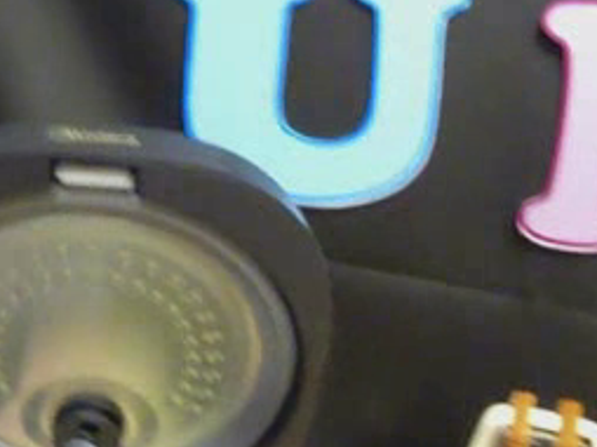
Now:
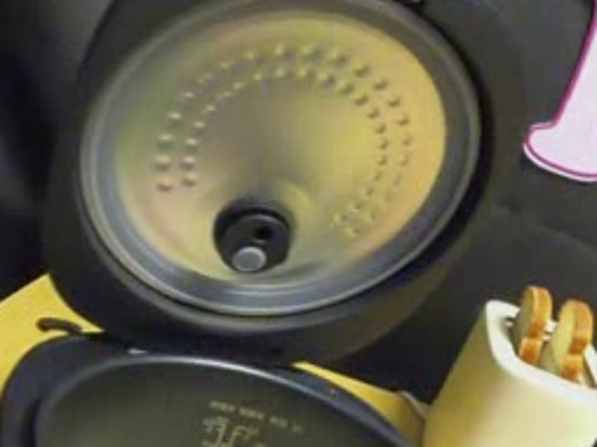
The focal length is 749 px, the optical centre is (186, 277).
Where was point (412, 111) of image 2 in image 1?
[199, 287]
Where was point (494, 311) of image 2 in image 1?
[491, 421]
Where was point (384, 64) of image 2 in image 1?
[145, 249]
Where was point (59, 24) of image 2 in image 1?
hidden
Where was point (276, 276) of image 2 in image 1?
out of view
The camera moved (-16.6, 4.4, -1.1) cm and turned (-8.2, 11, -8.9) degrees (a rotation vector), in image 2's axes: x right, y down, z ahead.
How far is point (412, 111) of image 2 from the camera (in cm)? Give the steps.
In image 1: (199, 287)
Lens distortion: too large to triangulate
Estimated depth ~ 34.3 cm
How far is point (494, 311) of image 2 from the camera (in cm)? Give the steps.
In image 1: (491, 421)
Lens distortion: too large to triangulate
Estimated depth ~ 67.1 cm
